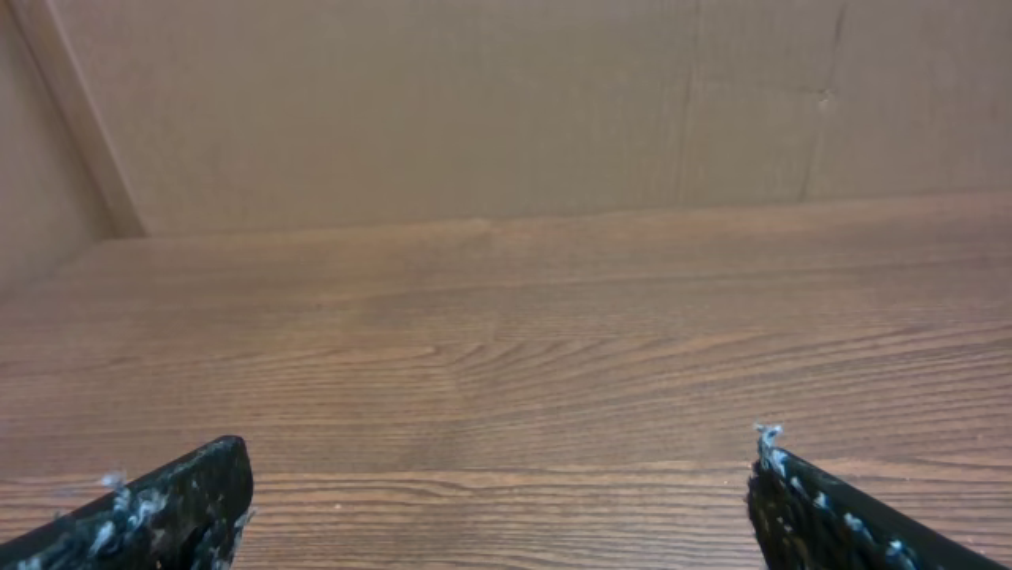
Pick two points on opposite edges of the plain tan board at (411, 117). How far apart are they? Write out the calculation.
Actual size ≈ 66.5 cm
Edges: (100, 117), (682, 117)
Apparent size = 682 - 100 = 582 px
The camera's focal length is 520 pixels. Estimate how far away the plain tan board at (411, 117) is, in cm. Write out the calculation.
Depth = focal length · actual size / apparent size = 520 · 66.5 / 582 = 59.4 cm
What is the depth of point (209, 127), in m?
0.588
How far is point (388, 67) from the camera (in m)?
0.549
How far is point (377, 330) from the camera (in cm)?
43.4
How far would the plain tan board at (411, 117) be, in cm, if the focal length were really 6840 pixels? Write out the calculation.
Depth = focal length · actual size / apparent size = 6840 · 66.5 / 582 = 781.5 cm
